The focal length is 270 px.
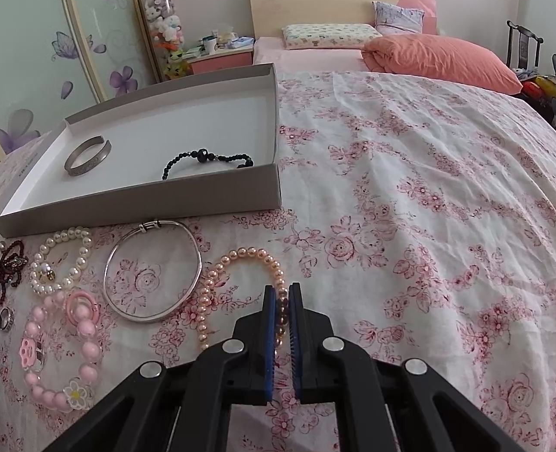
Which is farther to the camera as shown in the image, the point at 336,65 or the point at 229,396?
the point at 336,65

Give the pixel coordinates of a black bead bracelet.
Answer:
(205, 156)

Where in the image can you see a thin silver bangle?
[153, 270]

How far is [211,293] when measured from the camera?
0.440 feet

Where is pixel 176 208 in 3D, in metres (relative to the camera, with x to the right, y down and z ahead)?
(-0.064, -0.011, 0.160)

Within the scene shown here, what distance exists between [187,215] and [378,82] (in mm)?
297

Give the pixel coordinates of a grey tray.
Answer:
[131,201]

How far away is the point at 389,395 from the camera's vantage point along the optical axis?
6.0 cm

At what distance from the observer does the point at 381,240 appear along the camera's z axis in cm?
14.3

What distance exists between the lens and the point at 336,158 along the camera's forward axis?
7.68 inches

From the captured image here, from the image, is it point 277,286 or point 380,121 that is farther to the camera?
point 380,121

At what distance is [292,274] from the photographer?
137mm

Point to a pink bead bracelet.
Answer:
[62,353]

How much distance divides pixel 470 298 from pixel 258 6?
7.057 ft

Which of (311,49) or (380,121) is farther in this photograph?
(311,49)

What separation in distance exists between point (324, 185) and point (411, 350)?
0.384ft

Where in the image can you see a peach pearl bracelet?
(214, 288)

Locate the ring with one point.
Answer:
[8,319]

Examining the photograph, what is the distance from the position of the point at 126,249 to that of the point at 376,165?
0.18 metres

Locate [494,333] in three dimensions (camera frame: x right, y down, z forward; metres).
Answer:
(0.113, 0.057, 0.097)

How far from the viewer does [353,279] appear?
0.431 feet

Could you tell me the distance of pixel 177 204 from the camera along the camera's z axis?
0.16 m

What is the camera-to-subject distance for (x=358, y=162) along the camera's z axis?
0.621ft
